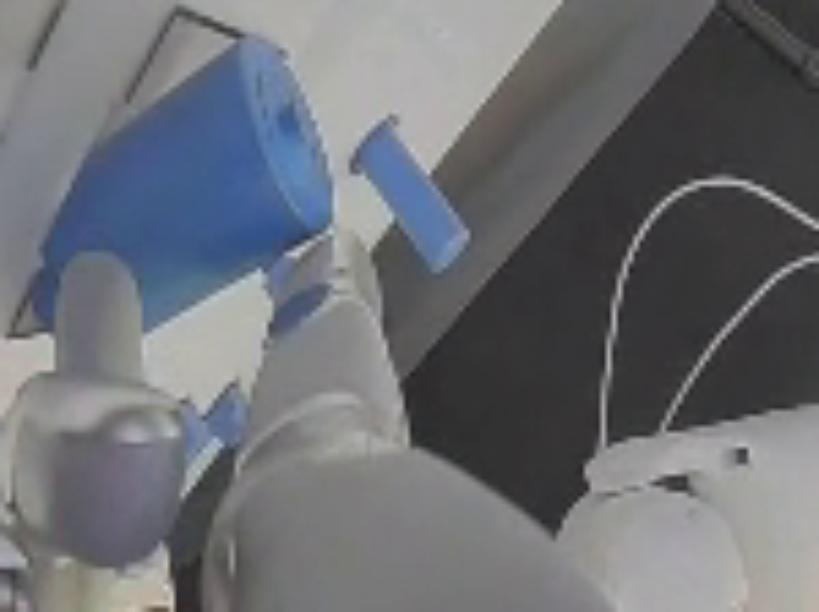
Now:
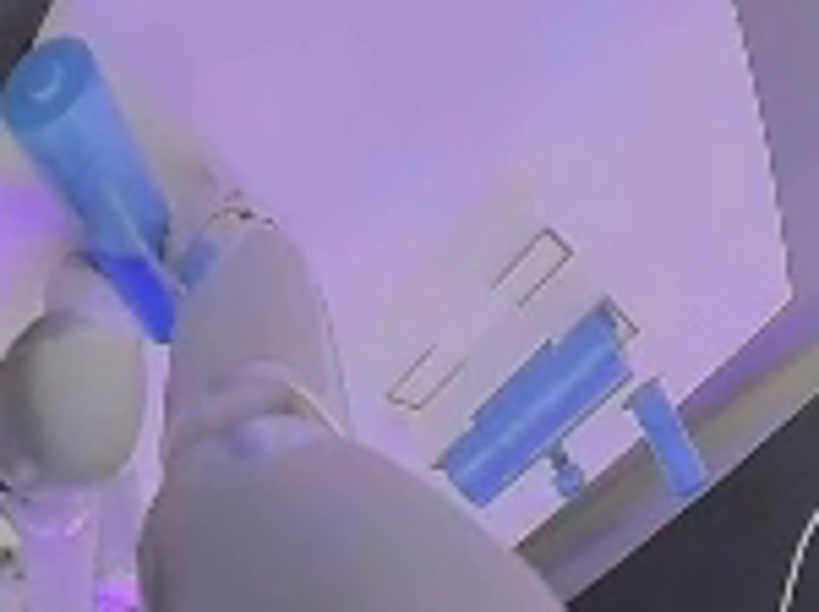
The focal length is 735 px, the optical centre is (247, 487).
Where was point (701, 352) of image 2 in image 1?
[455, 98]
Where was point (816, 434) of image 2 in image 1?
[624, 164]
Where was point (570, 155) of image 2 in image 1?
out of view
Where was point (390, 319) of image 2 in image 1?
out of view
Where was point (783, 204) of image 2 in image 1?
out of view
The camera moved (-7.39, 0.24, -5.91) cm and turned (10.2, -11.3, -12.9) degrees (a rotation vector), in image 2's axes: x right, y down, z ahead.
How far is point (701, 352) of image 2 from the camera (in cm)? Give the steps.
In image 1: (455, 98)
Lens distortion: too large to triangulate
Depth by eye ≈ 31.6 cm
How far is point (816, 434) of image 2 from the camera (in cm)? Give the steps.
In image 1: (624, 164)
Lens distortion: too large to triangulate
Depth by eye ≈ 63.9 cm
